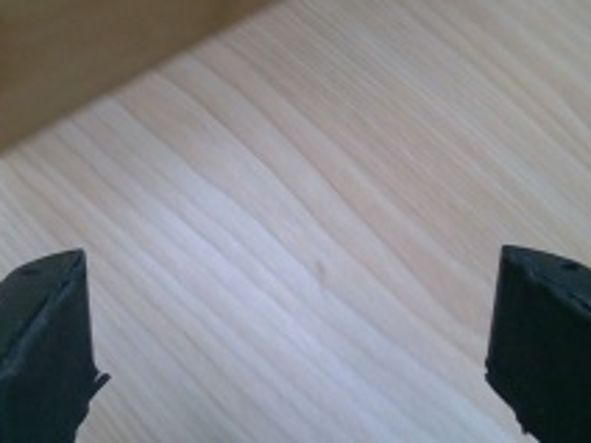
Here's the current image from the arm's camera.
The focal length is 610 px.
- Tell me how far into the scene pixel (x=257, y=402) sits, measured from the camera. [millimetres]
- 143 millimetres.
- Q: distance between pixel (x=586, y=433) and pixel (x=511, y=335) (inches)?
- 0.7 inches.
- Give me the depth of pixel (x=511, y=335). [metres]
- 0.092 metres.
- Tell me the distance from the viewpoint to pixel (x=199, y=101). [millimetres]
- 184 millimetres.
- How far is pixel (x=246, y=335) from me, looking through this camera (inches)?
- 5.9 inches.
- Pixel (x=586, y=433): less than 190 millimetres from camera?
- Yes.
